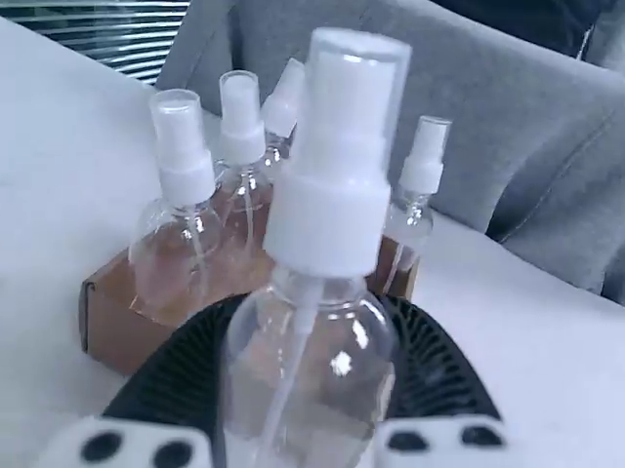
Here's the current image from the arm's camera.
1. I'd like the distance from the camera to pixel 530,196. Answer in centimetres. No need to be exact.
Roughly 48cm
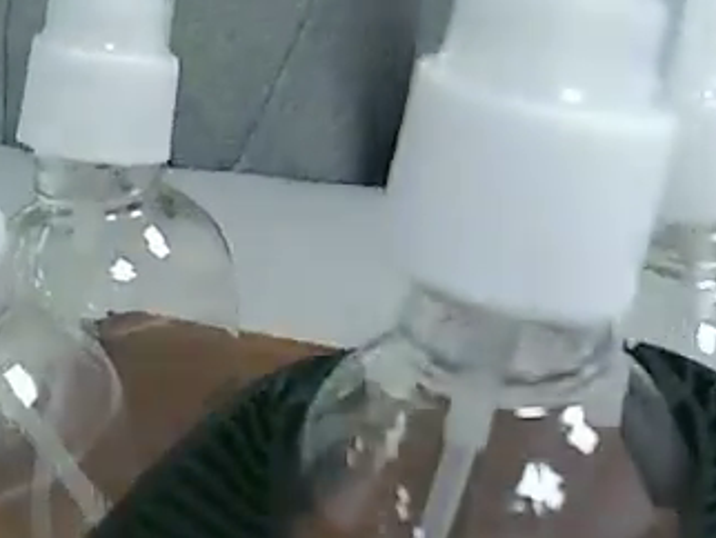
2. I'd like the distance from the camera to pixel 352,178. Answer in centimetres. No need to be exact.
Roughly 45cm
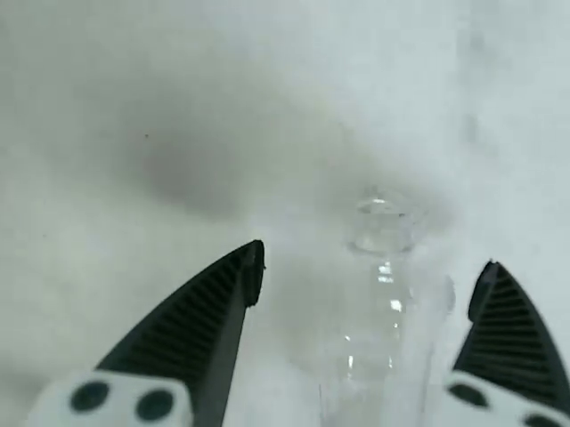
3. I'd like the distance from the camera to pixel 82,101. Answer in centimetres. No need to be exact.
Roughly 13cm
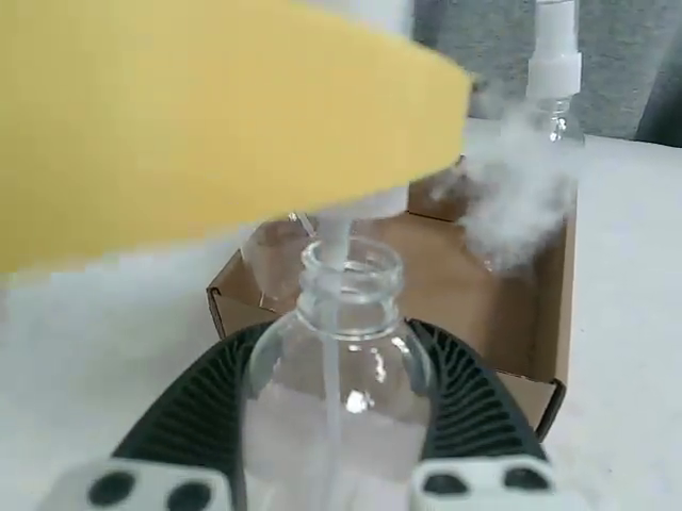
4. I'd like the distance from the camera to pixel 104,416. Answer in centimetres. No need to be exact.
Roughly 23cm
